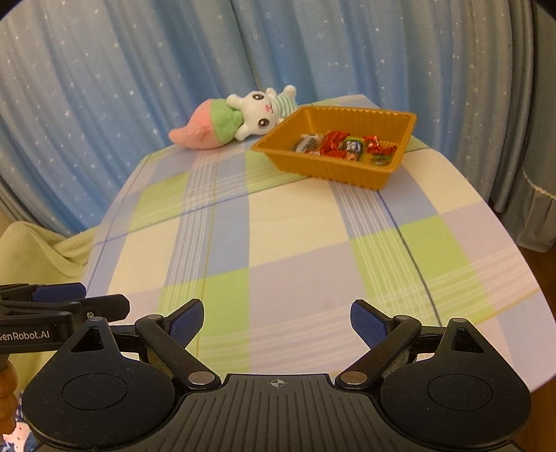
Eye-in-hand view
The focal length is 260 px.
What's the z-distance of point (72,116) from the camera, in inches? ~27.4 inches
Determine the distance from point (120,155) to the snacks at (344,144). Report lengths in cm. ~88.3 centimetres
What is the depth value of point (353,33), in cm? ~64.8 centimetres
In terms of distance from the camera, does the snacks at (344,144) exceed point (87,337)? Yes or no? yes
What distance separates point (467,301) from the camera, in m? ~0.240 metres
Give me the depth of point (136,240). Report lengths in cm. ~50.1 centimetres
